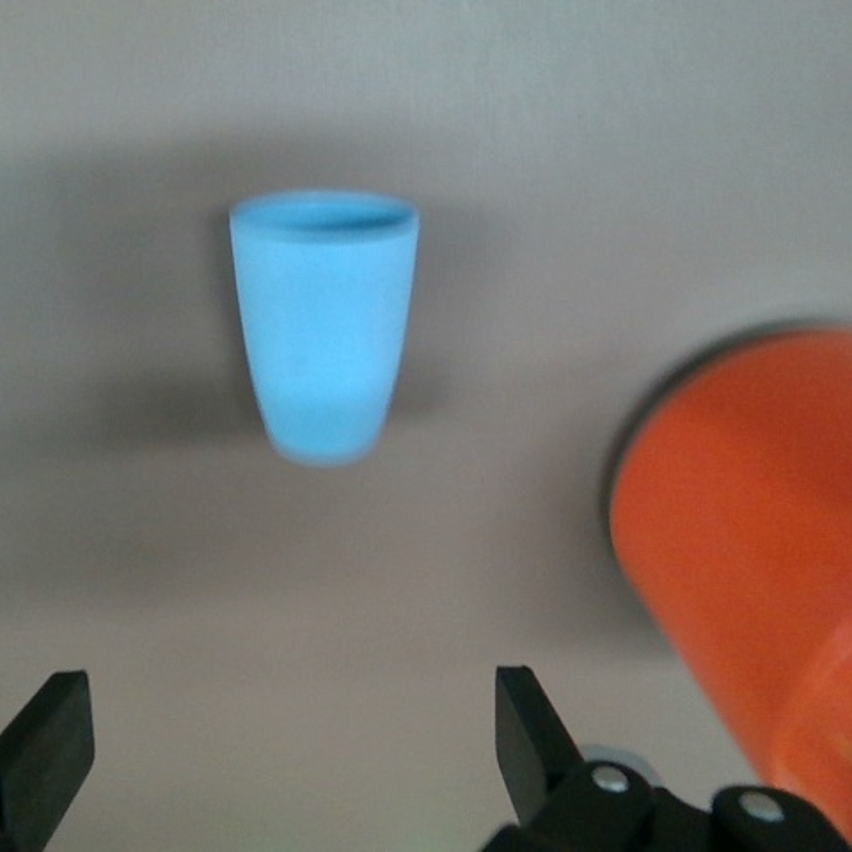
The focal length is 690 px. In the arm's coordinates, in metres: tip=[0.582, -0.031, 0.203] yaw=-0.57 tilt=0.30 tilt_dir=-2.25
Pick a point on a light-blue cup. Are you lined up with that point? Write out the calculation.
Light-blue cup: at (322, 256)
Going straight down, the gripper lands at: (322, 426)
Offset right in the picture ≈ 0.002 m
Offset up in the picture ≈ 0.077 m
Picture right, in the arm's axes = (cos(yaw), sin(yaw)) = (cos(-0.57), sin(-0.57)) = (0.842, -0.540)
Picture up, in the arm's axes = (-sin(yaw), cos(yaw)) = (0.540, 0.842)
Move = offset right × picture right + offset up × picture up = 0.002 × (0.842, -0.540) + 0.077 × (0.540, 0.842) = (0.043, 0.064) m
Target = tip + move = (0.582, -0.031) + (0.043, 0.064) = (0.625, 0.033) m
Length of the move = √(0.043² + 0.064²) = 0.077 m
Lined up (within 0.02 m)? 0.077 ≥ 0.02, so no
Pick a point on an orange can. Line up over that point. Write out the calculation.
Orange can: at (755, 492)
Going straight down, the gripper lands at: (322, 426)
Offset right in the picture ≈ 0.171 m
Offset up in the picture ≈ -0.011 m
Picture right, in the arm's axes = (cos(yaw), sin(yaw)) = (cos(-0.57), sin(-0.57)) = (0.842, -0.540)
Picture up, in the arm's axes = (-sin(yaw), cos(yaw)) = (0.540, 0.842)
Move = offset right × picture right + offset up × picture up = 0.171 × (0.842, -0.540) + (-0.011) × (0.540, 0.842) = (0.138, -0.102) m
Target = tip + move = (0.582, -0.031) + (0.138, -0.102) = (0.720, -0.133) m
Length of the move = √(0.138² + (-0.102)²) = 0.172 m
Lined up to begin with (within 0.02 m)? 0.172 ≥ 0.02, so no
